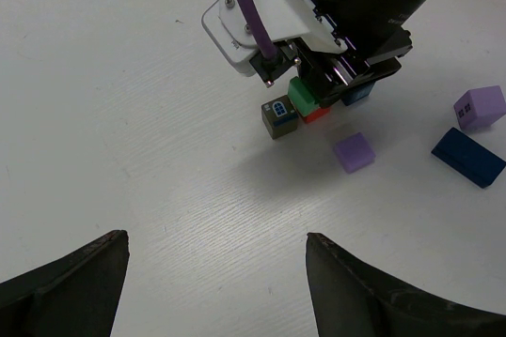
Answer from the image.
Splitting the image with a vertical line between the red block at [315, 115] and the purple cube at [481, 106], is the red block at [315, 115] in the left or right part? Left.
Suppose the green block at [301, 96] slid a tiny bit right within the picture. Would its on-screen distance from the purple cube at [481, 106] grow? No.
